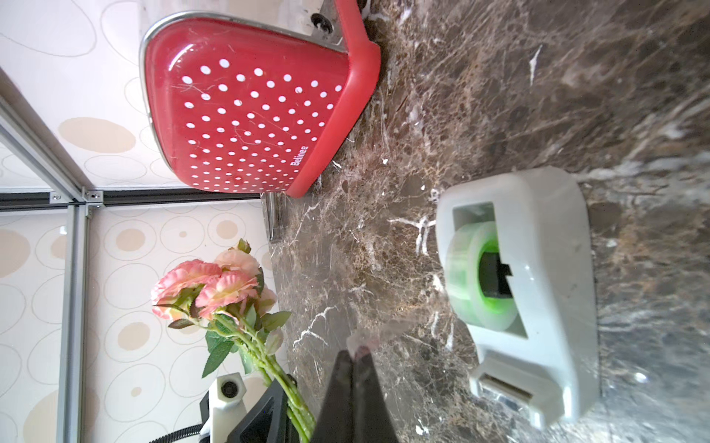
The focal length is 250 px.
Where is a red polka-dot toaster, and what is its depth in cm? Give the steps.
Pixel: (257, 97)
Opposite edges: (149, 112), (371, 94)
Size in the image = √((371 - 149)² + (112 - 94)²) = 223 px
Actual size ≈ 20.1 cm
Depth = focal length × actual size / size in the image = 250 × 20.1 / 223 = 22.5 cm
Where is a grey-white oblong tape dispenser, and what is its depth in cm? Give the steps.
Pixel: (511, 220)
Opposite edges: (454, 311), (594, 290)
Size in the image = √((594 - 454)² + (311 - 290)²) = 142 px
Actual size ≈ 6.9 cm
Depth = focal length × actual size / size in the image = 250 × 6.9 / 142 = 12.1 cm
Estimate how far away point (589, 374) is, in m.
0.121
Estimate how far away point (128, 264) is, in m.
0.622
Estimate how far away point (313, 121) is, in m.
0.259
